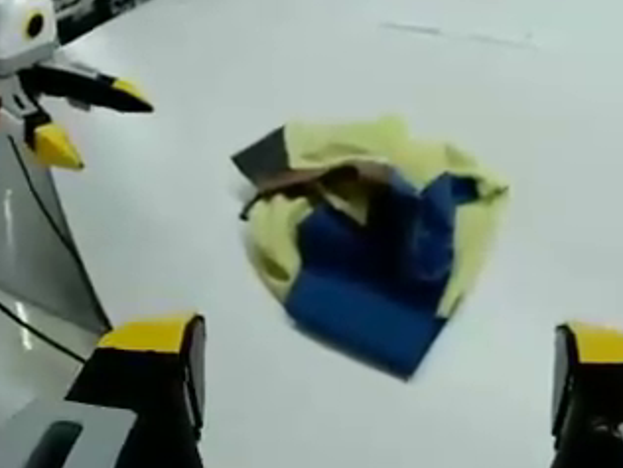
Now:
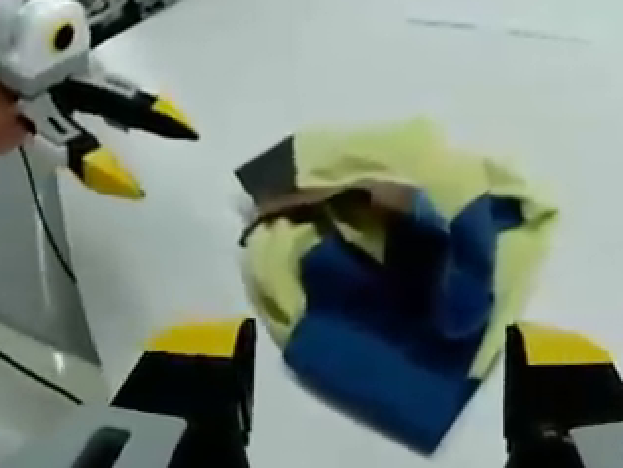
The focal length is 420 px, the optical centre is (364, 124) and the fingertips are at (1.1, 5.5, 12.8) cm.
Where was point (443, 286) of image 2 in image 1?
[413, 244]
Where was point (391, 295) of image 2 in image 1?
[372, 251]
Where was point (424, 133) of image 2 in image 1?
[394, 126]
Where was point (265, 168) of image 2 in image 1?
[260, 154]
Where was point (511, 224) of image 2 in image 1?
[468, 199]
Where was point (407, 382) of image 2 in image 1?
[385, 321]
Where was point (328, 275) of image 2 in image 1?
[320, 238]
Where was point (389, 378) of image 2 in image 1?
[371, 318]
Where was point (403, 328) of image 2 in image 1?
[382, 277]
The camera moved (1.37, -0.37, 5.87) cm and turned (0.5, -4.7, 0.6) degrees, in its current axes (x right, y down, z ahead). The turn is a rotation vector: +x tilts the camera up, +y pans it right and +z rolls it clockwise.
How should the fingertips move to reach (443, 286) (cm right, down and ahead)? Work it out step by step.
In image 1: (413, 244)
Lens distortion: too large to triangulate
Depth by eye: about 18.2 cm
Right of the camera: about 3.7 cm
Down from the camera: about 7.5 cm
From the fingertips = (right, down, depth) - fingertips = (3.7, 7.5, 18.2) - (1.1, 5.5, 12.8) = (2.6, 2.0, 5.4) cm
If I closed now, would that point be between the fingertips? no
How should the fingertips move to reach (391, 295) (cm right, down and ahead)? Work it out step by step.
In image 1: (372, 251)
Lens distortion: too large to triangulate
Depth by eye: about 20.7 cm
Right of the camera: about 1.4 cm
Down from the camera: about 8.9 cm
From the fingertips = (right, down, depth) - fingertips = (1.4, 8.9, 20.7) - (1.1, 5.5, 12.8) = (0.3, 3.4, 7.9) cm
If I closed now, would that point be between the fingertips? no
